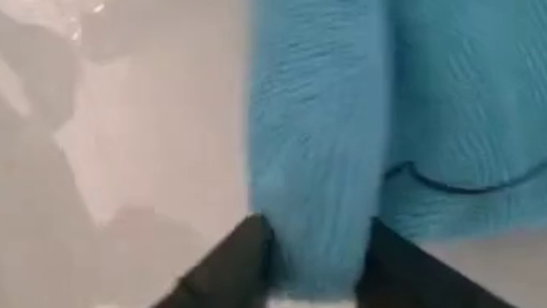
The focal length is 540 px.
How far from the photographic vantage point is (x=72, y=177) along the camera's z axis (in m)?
0.229

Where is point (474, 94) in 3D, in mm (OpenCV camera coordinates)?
(48, -14, 129)

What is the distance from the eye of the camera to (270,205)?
0.099 meters

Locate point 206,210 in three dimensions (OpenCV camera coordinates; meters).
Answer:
(-0.024, 0.020, 0.189)

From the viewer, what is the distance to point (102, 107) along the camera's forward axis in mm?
219

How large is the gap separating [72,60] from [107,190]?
2.37 inches

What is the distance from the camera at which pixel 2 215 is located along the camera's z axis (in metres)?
0.258

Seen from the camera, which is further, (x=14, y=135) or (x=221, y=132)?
(x=14, y=135)

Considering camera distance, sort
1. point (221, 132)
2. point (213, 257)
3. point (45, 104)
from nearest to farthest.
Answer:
point (213, 257) → point (221, 132) → point (45, 104)

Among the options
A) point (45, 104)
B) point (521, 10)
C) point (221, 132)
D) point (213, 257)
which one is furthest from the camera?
point (45, 104)

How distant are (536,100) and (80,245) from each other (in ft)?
0.598

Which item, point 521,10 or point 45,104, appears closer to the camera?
point 521,10

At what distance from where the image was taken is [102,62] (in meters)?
0.219

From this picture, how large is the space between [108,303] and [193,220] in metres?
0.058

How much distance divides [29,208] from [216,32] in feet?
0.425

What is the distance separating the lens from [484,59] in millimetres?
128

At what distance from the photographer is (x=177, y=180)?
0.196m

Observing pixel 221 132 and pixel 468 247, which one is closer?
pixel 468 247

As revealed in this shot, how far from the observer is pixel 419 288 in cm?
7.4

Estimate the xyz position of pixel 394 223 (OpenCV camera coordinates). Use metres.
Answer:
(0.031, 0.018, 0.138)

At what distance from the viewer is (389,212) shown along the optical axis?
138 mm

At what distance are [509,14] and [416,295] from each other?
0.083 metres
